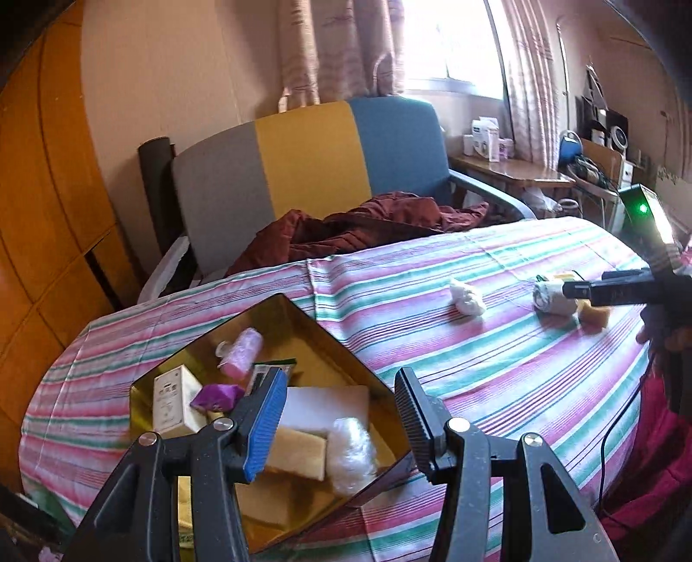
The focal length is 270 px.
distance to the white tuft at x=469, y=299 minus distance to the purple wrapper at x=215, y=397: 74 millimetres.
farther item, the gold-lined box at x=317, y=347 vs the white carton at x=173, y=403: The gold-lined box.
camera-to-yellow sponge at x=294, y=452 distance: 180 millimetres.
camera depth of the spot at x=437, y=164: 952 millimetres.
